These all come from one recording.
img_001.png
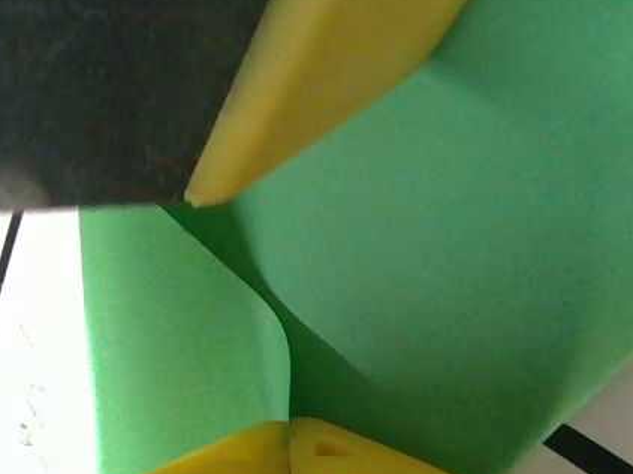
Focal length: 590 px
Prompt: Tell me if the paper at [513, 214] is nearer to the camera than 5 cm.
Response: No

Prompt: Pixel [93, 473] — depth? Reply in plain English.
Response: It's 12.4 cm away.

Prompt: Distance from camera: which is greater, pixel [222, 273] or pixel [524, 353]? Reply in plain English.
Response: Pixel [222, 273] is more distant.

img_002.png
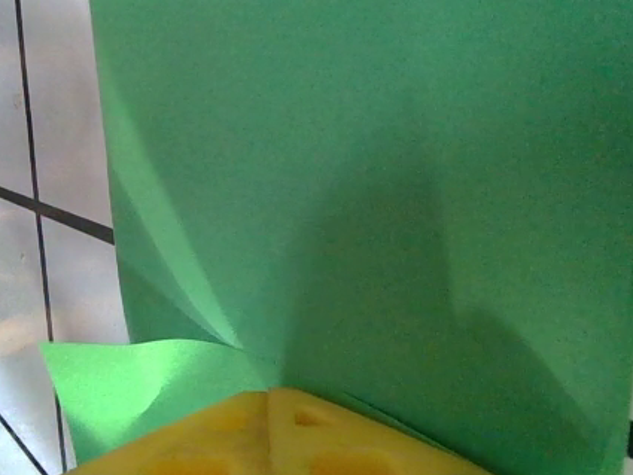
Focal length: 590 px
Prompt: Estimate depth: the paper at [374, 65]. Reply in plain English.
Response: It's about 7.2 cm away.

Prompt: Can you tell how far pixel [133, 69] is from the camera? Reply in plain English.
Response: Around 11.1 cm.

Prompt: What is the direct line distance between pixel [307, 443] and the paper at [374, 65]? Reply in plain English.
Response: Looks like 4.7 cm.

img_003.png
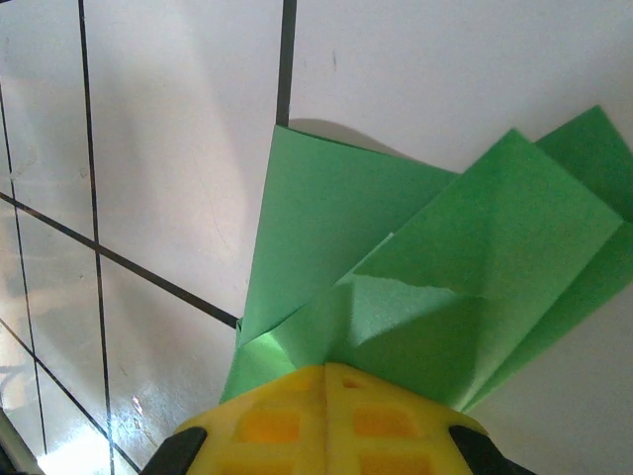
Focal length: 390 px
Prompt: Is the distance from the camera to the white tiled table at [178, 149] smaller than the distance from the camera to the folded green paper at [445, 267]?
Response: No

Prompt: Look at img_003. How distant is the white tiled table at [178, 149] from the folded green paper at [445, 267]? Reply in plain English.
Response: Estimated: 8.6 cm.

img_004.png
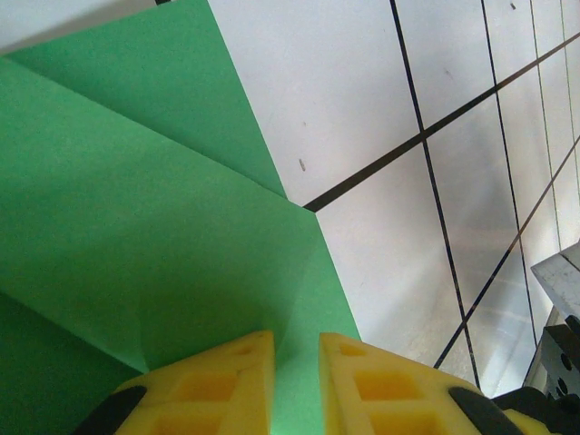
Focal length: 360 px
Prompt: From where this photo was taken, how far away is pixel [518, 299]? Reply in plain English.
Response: About 24.7 cm.

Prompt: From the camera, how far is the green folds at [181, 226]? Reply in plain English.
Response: Somewhere near 7.8 cm.

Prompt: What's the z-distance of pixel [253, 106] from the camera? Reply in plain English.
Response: About 9.7 cm from the camera.

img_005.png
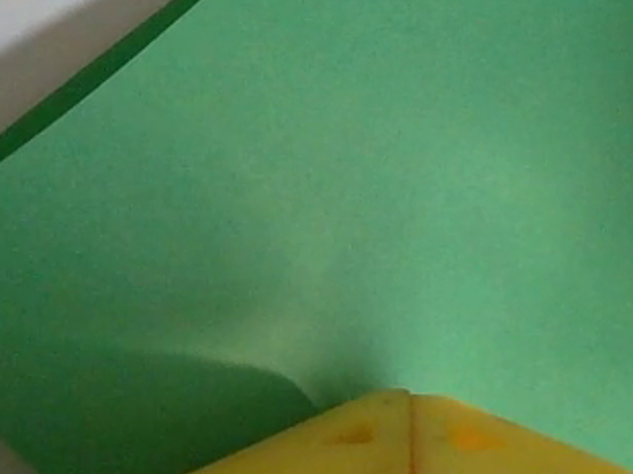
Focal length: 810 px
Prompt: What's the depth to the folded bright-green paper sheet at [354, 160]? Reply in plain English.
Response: 8.9 cm.

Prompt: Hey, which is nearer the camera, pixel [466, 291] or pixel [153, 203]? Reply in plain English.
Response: Looks like pixel [153, 203].

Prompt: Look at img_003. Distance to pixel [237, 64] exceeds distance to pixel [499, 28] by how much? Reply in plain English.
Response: By about 3.5 cm.

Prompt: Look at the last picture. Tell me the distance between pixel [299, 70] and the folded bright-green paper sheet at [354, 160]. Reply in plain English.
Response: Looks like 1.2 cm.

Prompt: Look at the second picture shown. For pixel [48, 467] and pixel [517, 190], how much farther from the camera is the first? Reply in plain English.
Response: 13.6 cm, approximately.

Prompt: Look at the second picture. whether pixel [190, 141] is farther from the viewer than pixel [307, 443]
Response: Yes

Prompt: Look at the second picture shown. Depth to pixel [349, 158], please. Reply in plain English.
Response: Pixel [349, 158] sits about 7.8 cm away.

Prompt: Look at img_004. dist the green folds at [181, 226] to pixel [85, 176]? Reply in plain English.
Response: Somewhere around 2.1 cm.

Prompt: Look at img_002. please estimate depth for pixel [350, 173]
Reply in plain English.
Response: Roughly 7.8 cm from the viewpoint.

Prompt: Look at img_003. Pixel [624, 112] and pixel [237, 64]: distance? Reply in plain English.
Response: It comes to 8.0 cm.

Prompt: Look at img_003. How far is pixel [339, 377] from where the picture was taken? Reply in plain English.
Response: I'd say 8.1 cm.

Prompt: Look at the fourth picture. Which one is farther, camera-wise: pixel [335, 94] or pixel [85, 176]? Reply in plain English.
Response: It would be pixel [335, 94].

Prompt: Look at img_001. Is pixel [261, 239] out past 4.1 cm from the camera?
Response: Yes

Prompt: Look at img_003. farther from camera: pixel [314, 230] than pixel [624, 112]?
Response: Yes

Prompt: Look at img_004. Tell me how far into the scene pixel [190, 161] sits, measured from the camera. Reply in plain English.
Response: I'd estimate 7.9 cm.

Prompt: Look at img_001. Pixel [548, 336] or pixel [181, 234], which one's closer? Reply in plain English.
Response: Pixel [548, 336], by the look of it.

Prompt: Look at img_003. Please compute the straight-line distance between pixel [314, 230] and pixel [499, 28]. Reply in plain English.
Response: That's roughly 5.0 cm.

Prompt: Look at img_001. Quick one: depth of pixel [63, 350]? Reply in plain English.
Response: About 12.9 cm.

